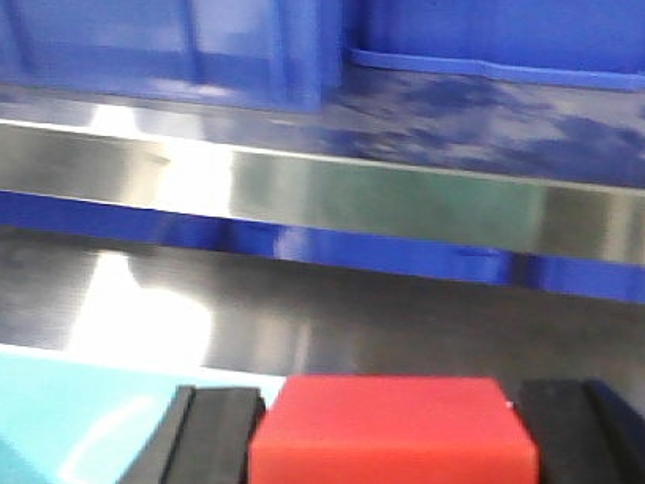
How far away does the spot at pixel (422, 106) sit from the point where this was shot? Use cm. Digits only.

58.0

Tell me if the spot at pixel (324, 393) is nearer to the camera than 5cm.

no

For this image, determine the depth of the spot at pixel (310, 416). Use cm. Digits only.

10.0

Let me know the depth of the spot at pixel (384, 203). Use cm. Digits only.

51.3

